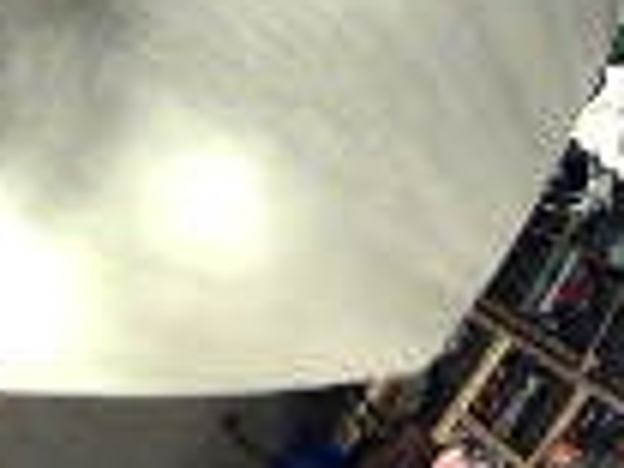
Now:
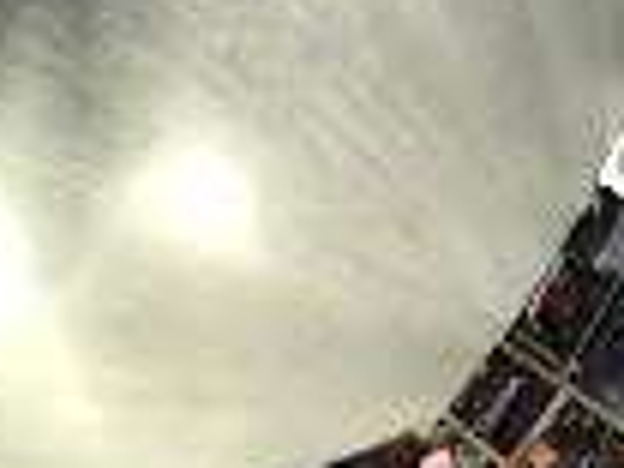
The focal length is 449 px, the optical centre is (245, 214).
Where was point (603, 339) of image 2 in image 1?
[619, 334]
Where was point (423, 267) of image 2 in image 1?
[361, 165]
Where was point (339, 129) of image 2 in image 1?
[244, 6]
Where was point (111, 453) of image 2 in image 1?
[56, 300]
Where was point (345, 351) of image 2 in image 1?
[288, 241]
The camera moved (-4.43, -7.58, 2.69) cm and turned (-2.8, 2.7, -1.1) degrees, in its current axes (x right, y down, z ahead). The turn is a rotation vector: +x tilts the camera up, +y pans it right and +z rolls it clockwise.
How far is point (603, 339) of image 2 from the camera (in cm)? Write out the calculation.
Same point in image 1: (619, 334)
Lens distortion: too large to triangulate
Depth ≈ 150.6 cm
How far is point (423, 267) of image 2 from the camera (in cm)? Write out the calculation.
Same point in image 1: (361, 165)
Lens distortion: too large to triangulate
Depth ≈ 25.9 cm
